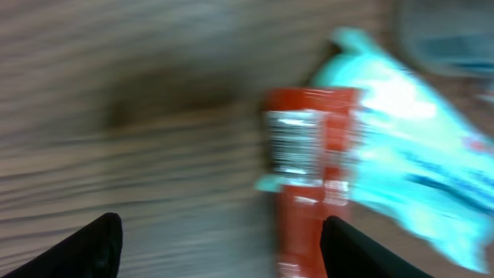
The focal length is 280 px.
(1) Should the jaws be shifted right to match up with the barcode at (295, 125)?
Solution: Yes.
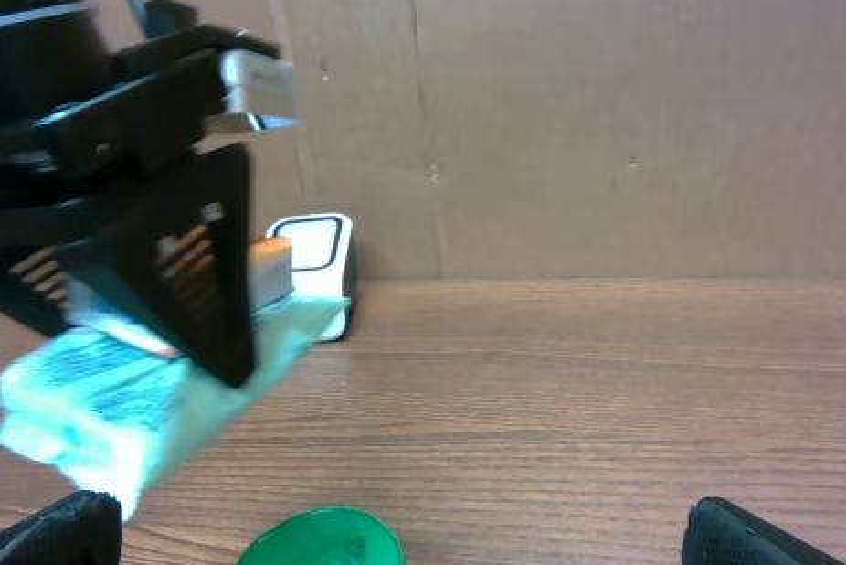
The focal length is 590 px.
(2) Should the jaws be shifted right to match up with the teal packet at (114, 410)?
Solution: No.
